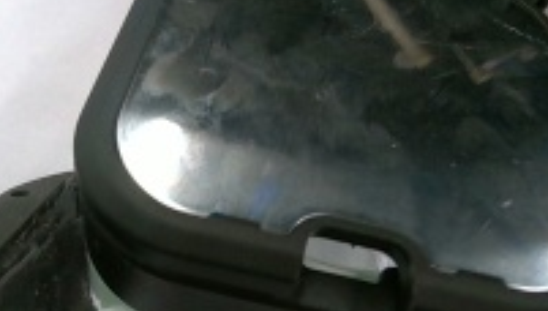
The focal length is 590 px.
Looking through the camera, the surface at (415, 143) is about 8.3 centimeters away.
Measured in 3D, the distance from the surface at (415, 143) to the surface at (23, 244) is 5.4 centimeters.
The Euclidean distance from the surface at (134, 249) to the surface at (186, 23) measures 3.5 centimeters.
